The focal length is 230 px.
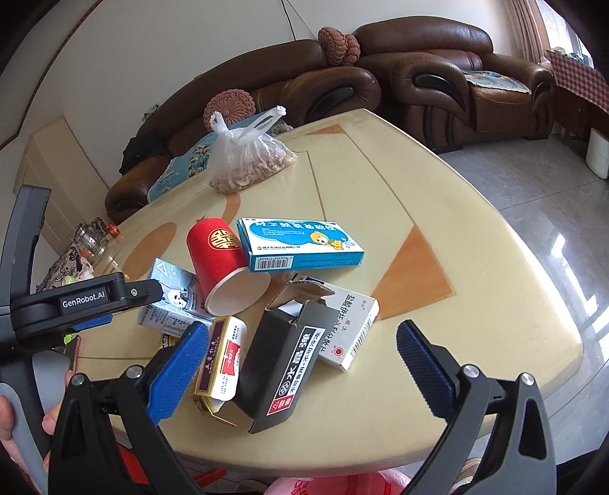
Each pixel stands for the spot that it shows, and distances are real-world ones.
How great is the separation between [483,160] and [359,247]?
1309mm

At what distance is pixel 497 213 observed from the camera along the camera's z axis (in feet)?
0.668

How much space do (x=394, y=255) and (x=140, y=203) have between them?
156.7cm

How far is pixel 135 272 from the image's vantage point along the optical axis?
42.9 cm

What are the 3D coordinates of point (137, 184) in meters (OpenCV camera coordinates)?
(-1.057, -0.464, 1.180)

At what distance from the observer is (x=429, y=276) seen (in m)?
0.195

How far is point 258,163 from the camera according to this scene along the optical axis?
440 mm

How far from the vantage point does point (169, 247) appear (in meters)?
0.429

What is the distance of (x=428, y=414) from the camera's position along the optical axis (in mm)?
122

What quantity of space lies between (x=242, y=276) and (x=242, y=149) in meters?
0.331

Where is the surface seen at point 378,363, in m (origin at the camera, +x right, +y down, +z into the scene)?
(0.061, 0.084, 0.163)

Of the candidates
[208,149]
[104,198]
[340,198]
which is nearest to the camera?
[340,198]

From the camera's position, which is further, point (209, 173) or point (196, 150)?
point (196, 150)

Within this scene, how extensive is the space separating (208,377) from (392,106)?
4.404 ft

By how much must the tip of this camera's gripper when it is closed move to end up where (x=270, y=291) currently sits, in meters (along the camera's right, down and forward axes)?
(-0.035, 0.001, 0.122)

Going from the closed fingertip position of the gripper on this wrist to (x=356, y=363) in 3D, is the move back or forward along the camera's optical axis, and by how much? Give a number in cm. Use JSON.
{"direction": "forward", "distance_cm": 4.1}

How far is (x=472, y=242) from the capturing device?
19.7 centimetres

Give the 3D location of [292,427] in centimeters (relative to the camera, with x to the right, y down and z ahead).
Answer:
(-0.7, 13.6, 15.0)

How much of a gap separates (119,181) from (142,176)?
22.8cm

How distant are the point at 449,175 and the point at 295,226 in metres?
0.242

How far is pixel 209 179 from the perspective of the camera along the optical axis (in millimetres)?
506

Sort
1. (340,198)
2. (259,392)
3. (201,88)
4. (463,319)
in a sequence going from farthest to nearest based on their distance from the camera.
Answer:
(201,88)
(340,198)
(463,319)
(259,392)

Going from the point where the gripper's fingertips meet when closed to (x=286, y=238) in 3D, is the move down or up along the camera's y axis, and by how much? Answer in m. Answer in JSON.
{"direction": "up", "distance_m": 0.053}

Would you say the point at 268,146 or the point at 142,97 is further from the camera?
the point at 142,97

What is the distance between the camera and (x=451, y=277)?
18.5 centimetres

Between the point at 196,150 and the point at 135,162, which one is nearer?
the point at 196,150

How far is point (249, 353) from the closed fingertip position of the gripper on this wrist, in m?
0.041
